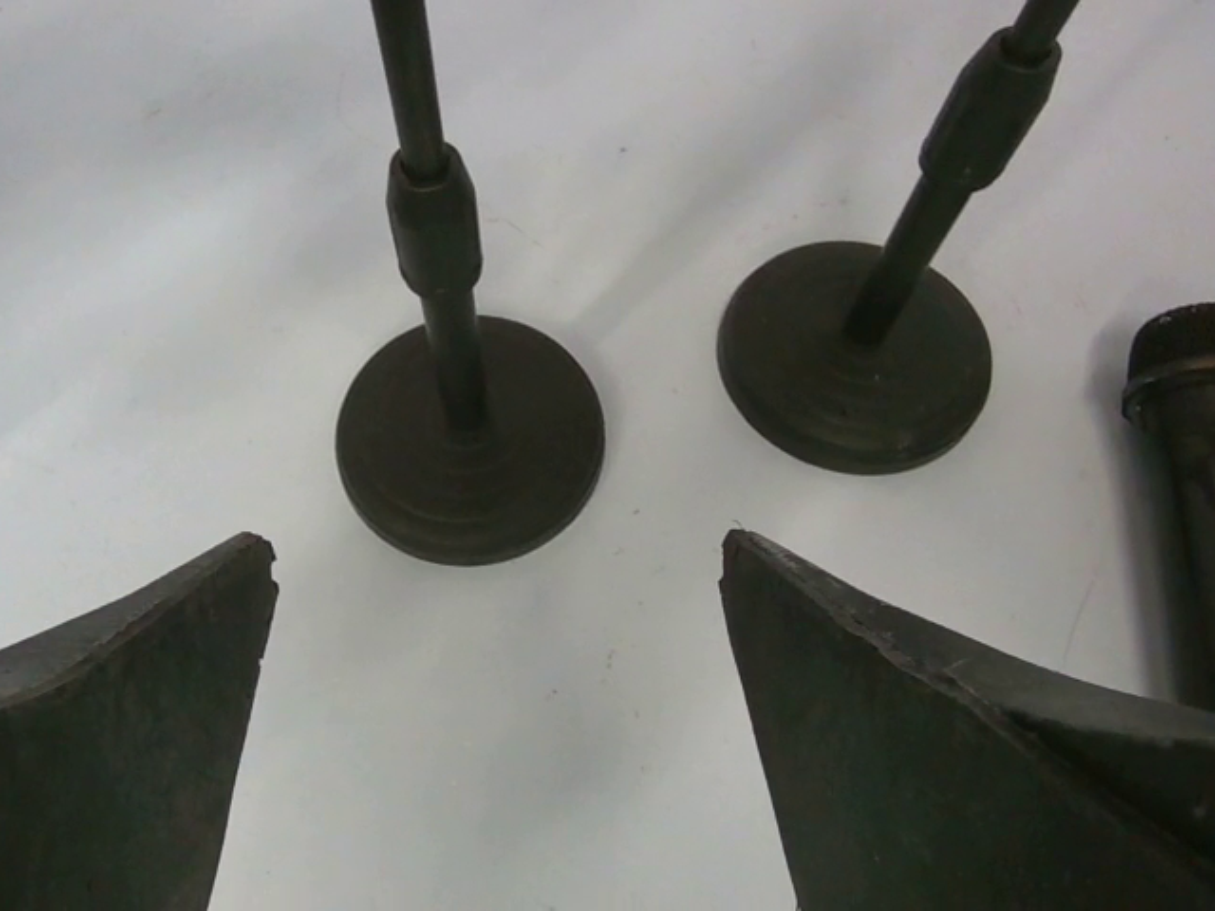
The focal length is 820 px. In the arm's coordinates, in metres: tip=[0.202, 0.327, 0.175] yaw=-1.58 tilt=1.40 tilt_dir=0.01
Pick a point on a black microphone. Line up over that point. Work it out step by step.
Black microphone: at (1210, 390)
Going straight down, the gripper lands at: (538, 728)
Error right in the picture ≈ 0.243 m
Error up in the picture ≈ 0.104 m
Picture right, in the arm's axes = (cos(yaw), sin(yaw)) = (cos(-1.58), sin(-1.58)) = (-0.009, -1.000)
Picture up, in the arm's axes = (-sin(yaw), cos(yaw)) = (1.000, -0.009)
Move = error right · picture right + error up · picture up = 0.243 · (-0.009, -1.000) + 0.104 · (1.000, -0.009) = (0.102, -0.244) m
New position = tip + move = (0.202, 0.327) + (0.102, -0.244) = (0.304, 0.083) m
Length of the move = √(0.102² + (-0.244)²) = 0.264 m
Lined up to begin with (within 0.02 m)? 0.264 ≥ 0.02, so no
